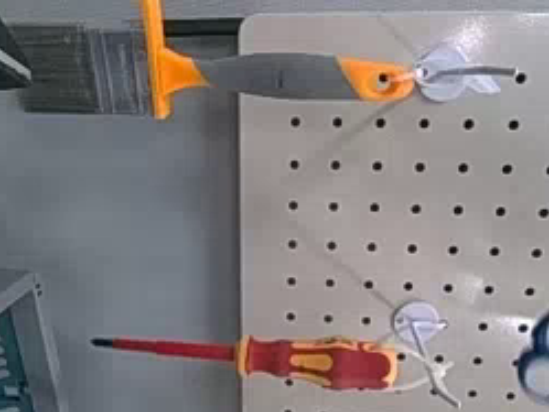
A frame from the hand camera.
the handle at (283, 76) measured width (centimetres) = 2.2
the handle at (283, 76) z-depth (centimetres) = 25.6
